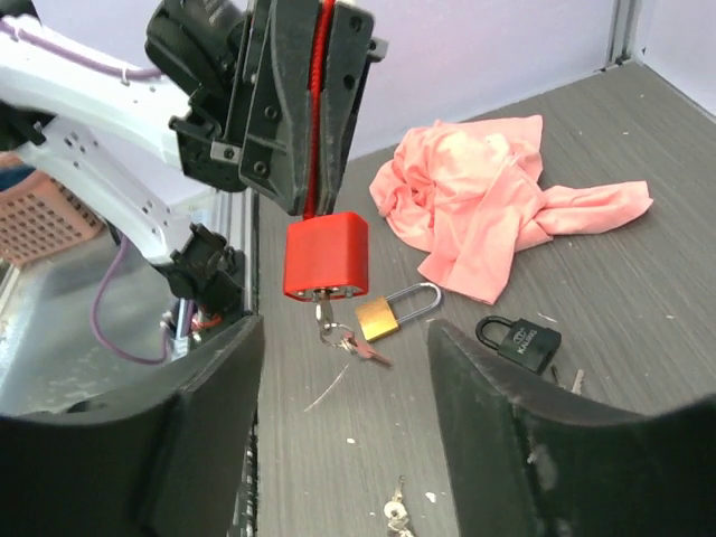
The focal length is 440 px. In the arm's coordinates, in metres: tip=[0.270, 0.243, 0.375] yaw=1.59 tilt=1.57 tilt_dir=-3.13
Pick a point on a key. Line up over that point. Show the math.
Key: at (326, 312)
Spot straight below the gripper: (450, 526)
Offset right in the image ≈ -0.014 m
Offset up in the image ≈ 0.021 m
Image right, in the arm's axes = (cos(yaw), sin(yaw)) = (cos(1.59), sin(1.59)) = (-0.019, 1.000)
Image up, in the arm's axes = (-sin(yaw), cos(yaw)) = (-1.000, -0.019)
Move = offset right × image right + offset up × image up = -0.014 × (-0.019, 1.000) + 0.021 × (-1.000, -0.019) = (-0.021, -0.014) m
New position = tip + move = (0.270, 0.243) + (-0.021, -0.014) = (0.249, 0.229) m
Length of the move = √((-0.021)² + (-0.014)²) = 0.025 m
Lined up to begin with (within 0.02 m)? 0.025 ≥ 0.02, so no
